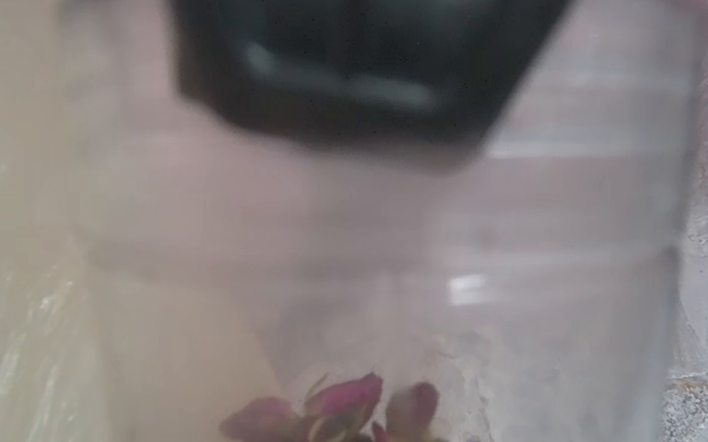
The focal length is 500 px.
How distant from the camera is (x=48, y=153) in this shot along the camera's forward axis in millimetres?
110

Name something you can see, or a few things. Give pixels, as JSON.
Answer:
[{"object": "jar", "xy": [378, 340]}]

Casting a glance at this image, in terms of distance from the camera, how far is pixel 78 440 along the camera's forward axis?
114 millimetres

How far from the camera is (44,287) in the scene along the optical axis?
0.109 metres

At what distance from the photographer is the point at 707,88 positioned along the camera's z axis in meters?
0.456

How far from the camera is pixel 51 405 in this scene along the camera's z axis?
0.109m
